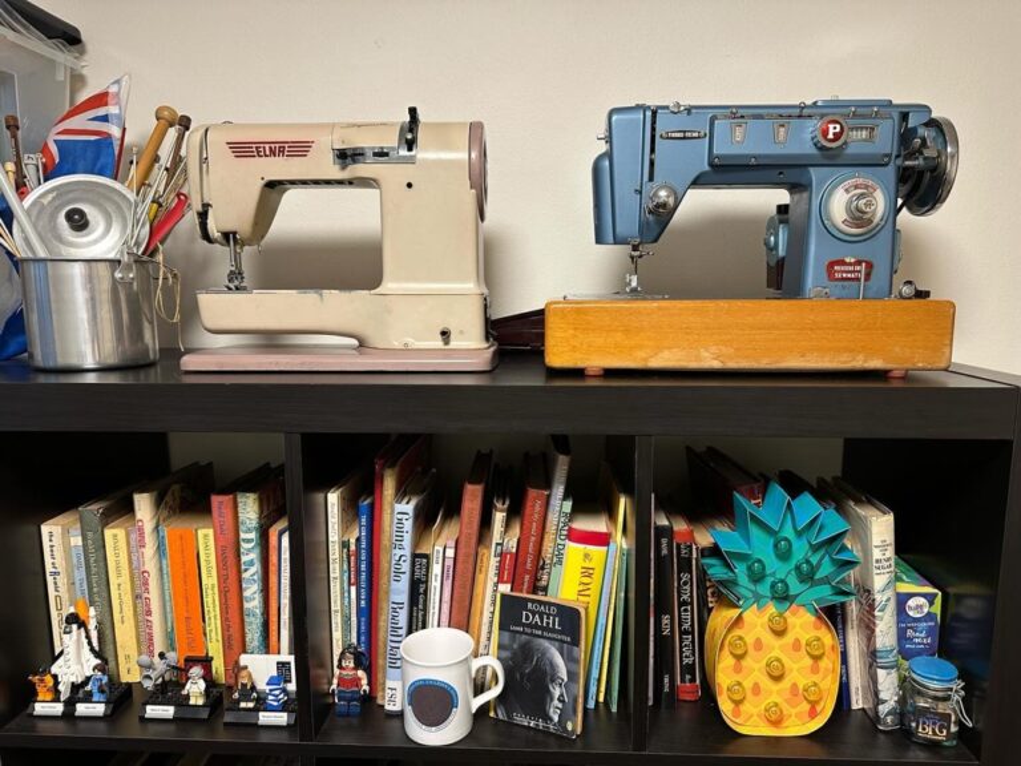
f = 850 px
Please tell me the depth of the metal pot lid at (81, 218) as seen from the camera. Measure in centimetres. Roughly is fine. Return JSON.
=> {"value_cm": 89}
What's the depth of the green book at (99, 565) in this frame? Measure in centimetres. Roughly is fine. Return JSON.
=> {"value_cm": 88}
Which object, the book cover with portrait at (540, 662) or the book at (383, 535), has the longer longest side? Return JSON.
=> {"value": "book"}
